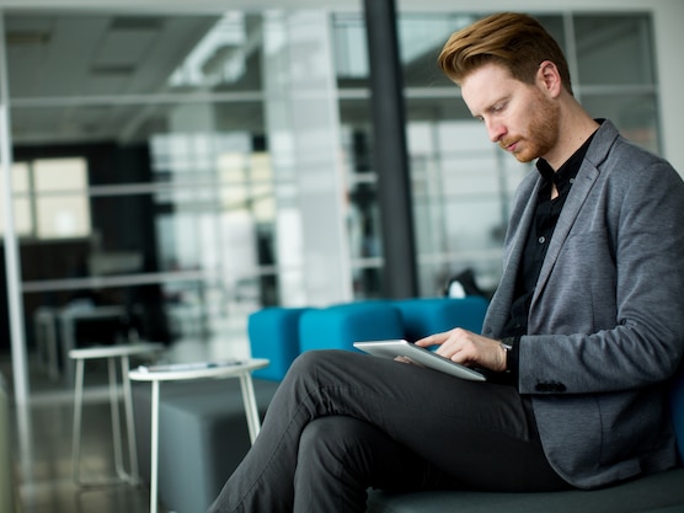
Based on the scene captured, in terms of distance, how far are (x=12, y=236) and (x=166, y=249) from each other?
5.17 ft

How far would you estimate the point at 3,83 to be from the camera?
30.9ft

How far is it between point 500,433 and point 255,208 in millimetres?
8496

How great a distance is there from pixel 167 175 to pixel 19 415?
2.88m

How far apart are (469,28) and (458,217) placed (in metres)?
8.87

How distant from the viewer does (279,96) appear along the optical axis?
34.1ft

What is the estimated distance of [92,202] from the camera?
1012 cm

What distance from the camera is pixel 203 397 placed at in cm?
410

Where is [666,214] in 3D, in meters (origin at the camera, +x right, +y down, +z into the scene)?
(0.64, -0.08, 1.98)

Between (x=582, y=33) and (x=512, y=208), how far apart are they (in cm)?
957

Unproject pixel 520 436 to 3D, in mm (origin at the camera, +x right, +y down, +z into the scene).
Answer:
(374, 375, 2092)

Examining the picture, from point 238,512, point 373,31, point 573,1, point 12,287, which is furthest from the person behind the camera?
point 573,1

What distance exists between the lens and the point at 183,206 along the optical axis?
1025 centimetres

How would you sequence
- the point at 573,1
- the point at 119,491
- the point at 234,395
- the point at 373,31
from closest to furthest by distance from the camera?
the point at 234,395 → the point at 119,491 → the point at 373,31 → the point at 573,1

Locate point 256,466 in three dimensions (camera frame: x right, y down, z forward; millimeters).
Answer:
(-179, 441, 2089)

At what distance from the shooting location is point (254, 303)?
34.1 feet

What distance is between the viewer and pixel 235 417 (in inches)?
140

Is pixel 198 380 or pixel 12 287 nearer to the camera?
pixel 198 380

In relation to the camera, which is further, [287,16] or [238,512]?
[287,16]

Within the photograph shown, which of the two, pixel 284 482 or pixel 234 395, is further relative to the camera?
pixel 234 395

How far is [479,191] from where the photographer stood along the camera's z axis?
11.1m

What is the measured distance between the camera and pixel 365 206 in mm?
10529

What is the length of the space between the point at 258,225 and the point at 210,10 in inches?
88.9
